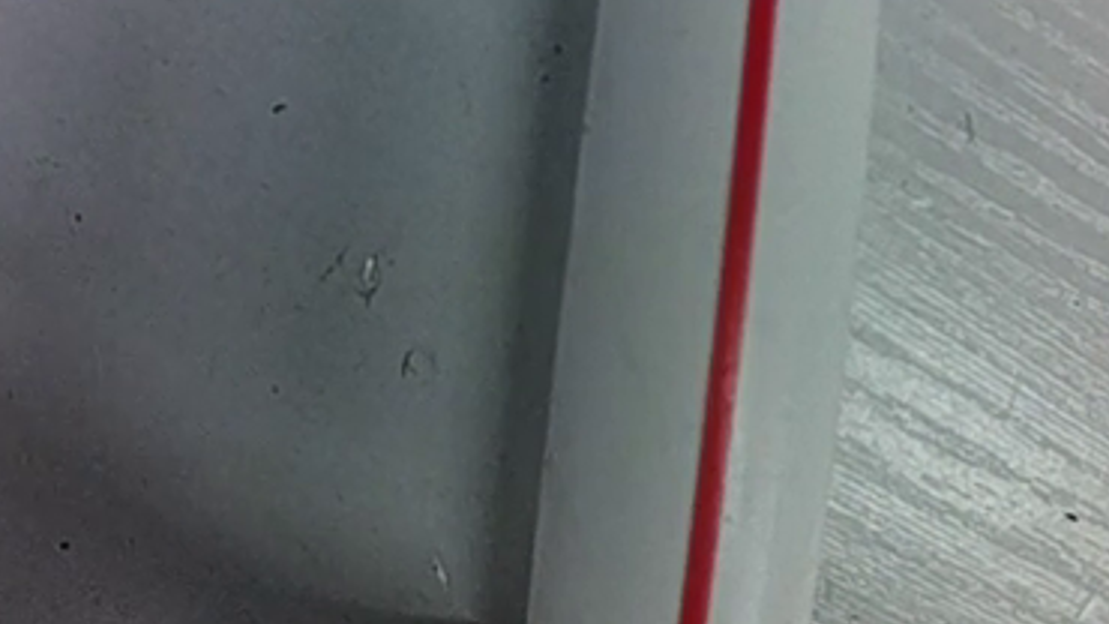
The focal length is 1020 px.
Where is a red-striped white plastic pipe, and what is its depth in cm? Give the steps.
Pixel: (720, 172)
Edges: (580, 180), (854, 212)
Apparent size = √((854 - 580)² + (212 - 180)²) = 276 px
Physical size ≈ 2.7 cm
Depth = focal length · physical size / apparent size = 1020 · 2.7 / 276 = 10.0 cm
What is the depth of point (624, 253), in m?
0.094
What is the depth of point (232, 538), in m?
0.094
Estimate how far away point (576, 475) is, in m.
0.092
